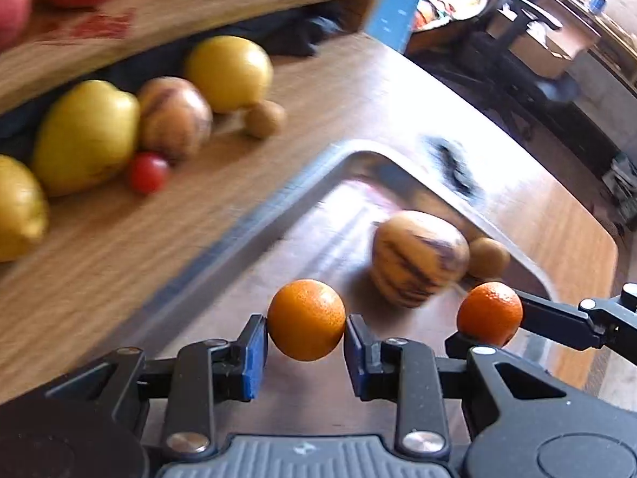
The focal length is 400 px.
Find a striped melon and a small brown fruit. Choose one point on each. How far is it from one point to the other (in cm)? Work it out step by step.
Striped melon: pixel (419, 257), depth ≈ 19.0 cm
Small brown fruit: pixel (489, 257), depth ≈ 23.6 cm
Difference across the image ≈ 6.2 cm
Depth difference = 23.6 − 19.0 = 4.6 cm
Straight-line distance = √(difference across the image² + depth difference²) = √(6.2² + 4.6²) = 7.7 cm
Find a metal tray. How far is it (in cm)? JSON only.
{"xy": [302, 200], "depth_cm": 23.7}
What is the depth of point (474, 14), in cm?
153.5
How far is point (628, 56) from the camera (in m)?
1.328
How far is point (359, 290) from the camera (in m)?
0.223
